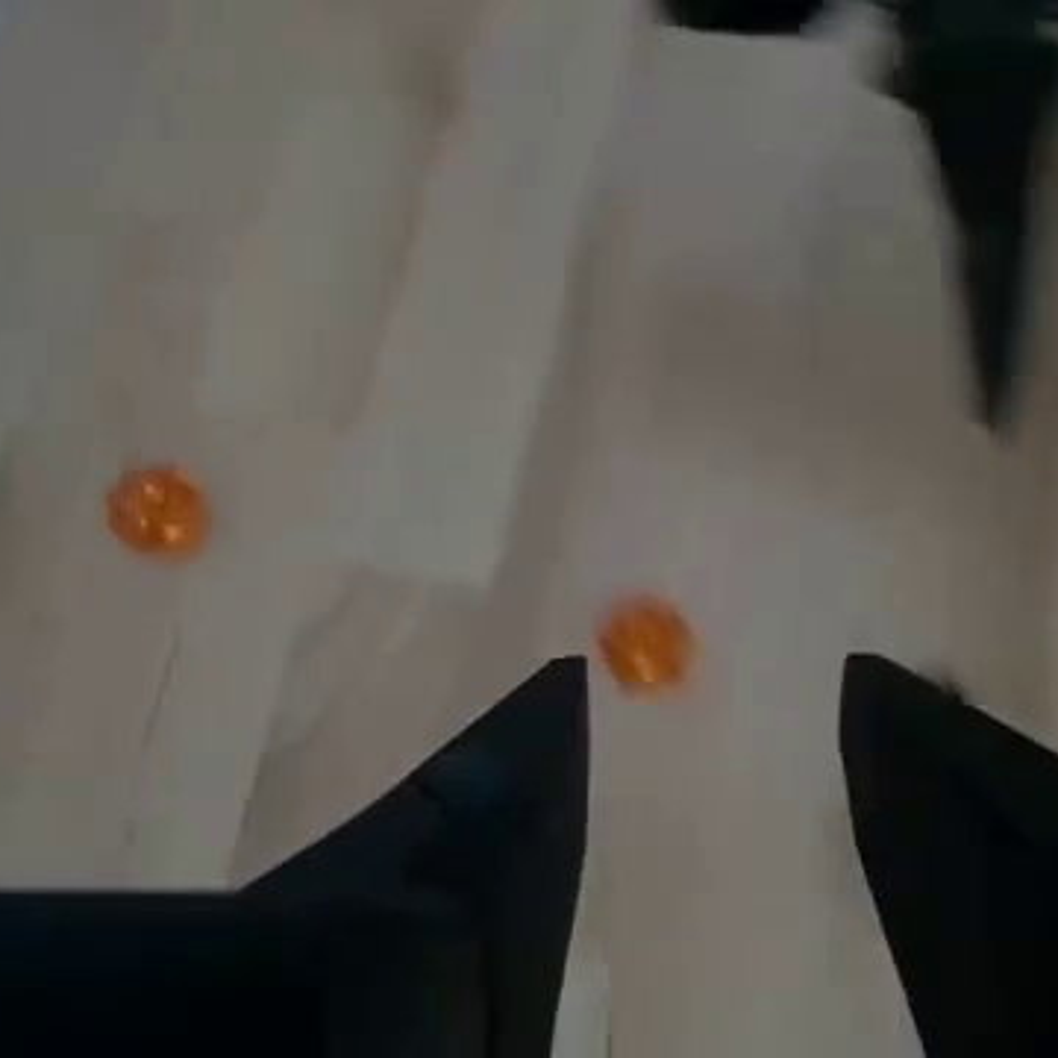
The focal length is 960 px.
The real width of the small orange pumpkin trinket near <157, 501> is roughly 1.0 inches.
